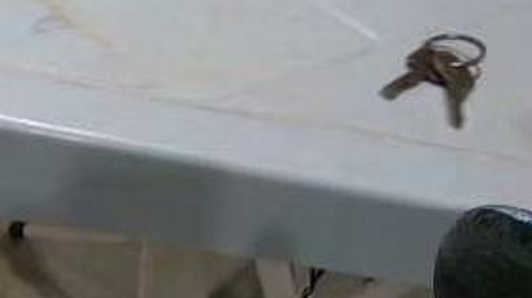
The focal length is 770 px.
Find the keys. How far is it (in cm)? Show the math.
Position in the image: (436, 69)
Endpoints: (408, 59), (474, 86)
Span in pixels = sqrt((474 - 408)^2 + (86 - 59)^2) = 71 px
Actual span: about 3.1 cm
Distance from the camera = focal length * actual span / span in pixels = 770 * 3.1 / 71 = 33.6 cm
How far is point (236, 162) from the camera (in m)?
0.27
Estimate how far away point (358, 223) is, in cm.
27.4
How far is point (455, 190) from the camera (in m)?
0.28
